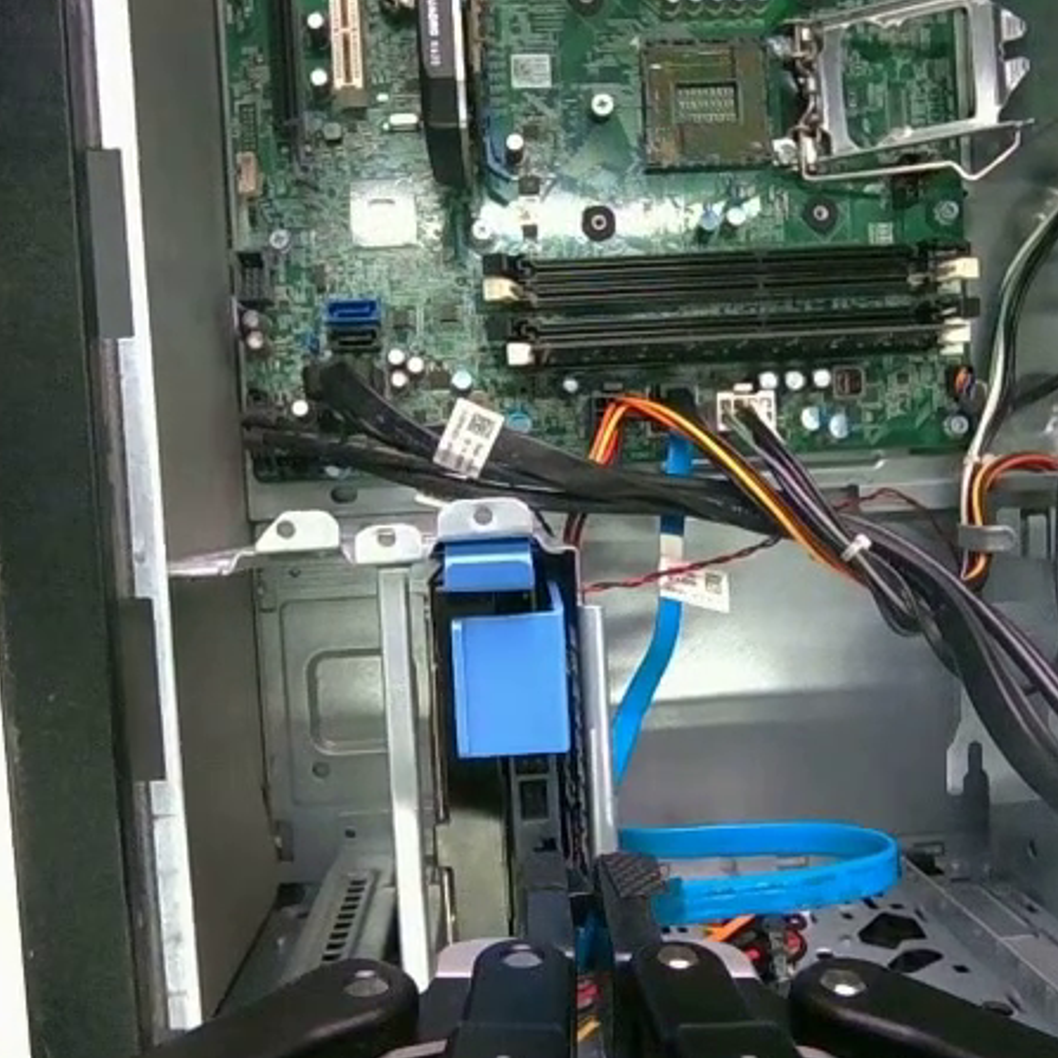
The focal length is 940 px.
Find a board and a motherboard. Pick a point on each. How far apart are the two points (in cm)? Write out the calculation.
Board: at (346, 218), depth ≈ 30.9 cm
Motherboard: at (524, 192), depth ≈ 31.1 cm
Gap across the image ≈ 5.9 cm
Depth gap = 31.1 − 30.9 = 0.2 cm
Total distance = √(gap across the image² + depth gap²) = √(5.9² + 0.2²) = 5.9 cm
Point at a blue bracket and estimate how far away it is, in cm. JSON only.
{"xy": [510, 656], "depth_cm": 17.4}
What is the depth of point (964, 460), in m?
0.31
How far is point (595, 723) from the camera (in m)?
0.19
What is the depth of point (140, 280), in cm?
16.0
